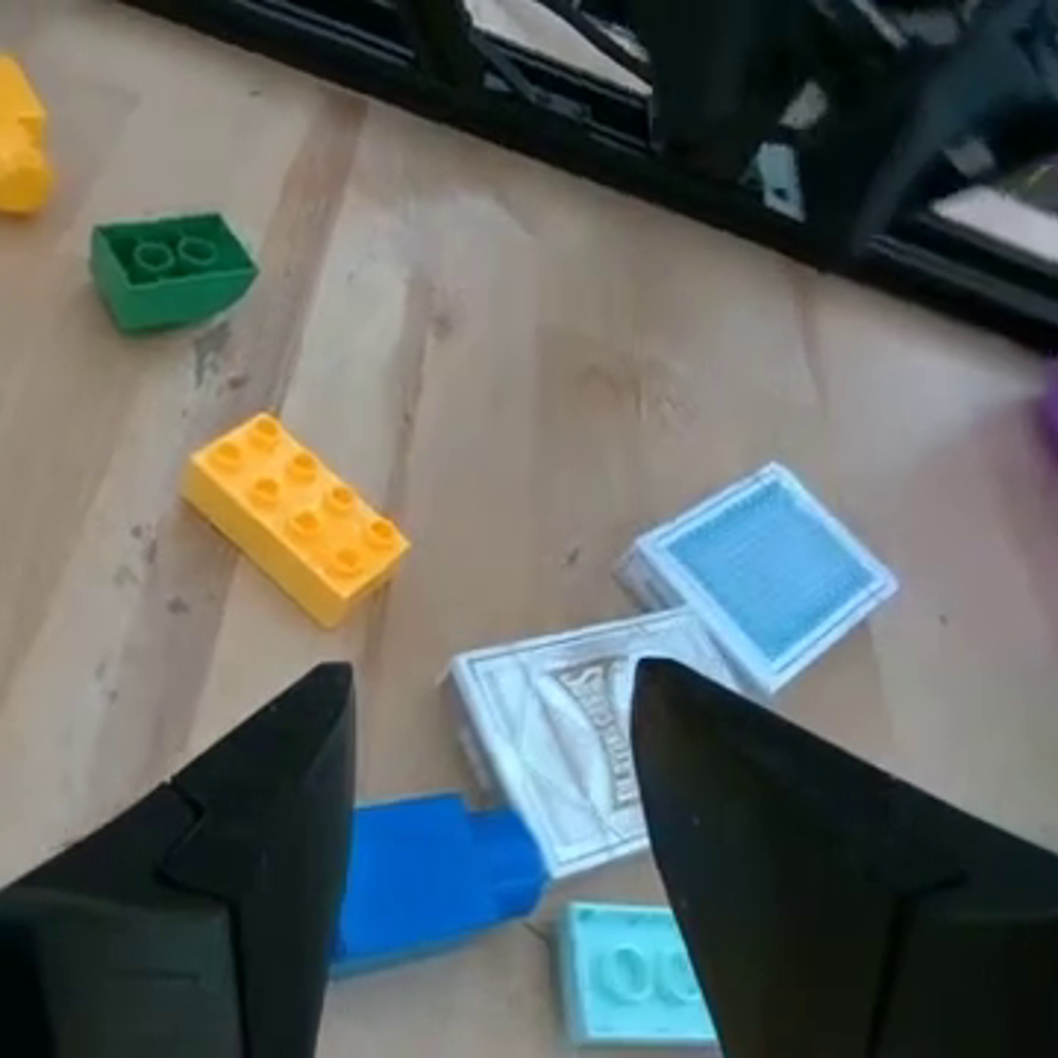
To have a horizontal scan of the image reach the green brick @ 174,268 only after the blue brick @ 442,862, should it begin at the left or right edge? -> right
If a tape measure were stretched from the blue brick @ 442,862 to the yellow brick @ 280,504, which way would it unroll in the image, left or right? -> left
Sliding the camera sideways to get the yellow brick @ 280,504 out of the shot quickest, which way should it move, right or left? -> right
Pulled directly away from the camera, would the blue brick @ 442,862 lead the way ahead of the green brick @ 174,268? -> no
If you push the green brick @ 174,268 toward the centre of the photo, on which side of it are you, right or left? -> left
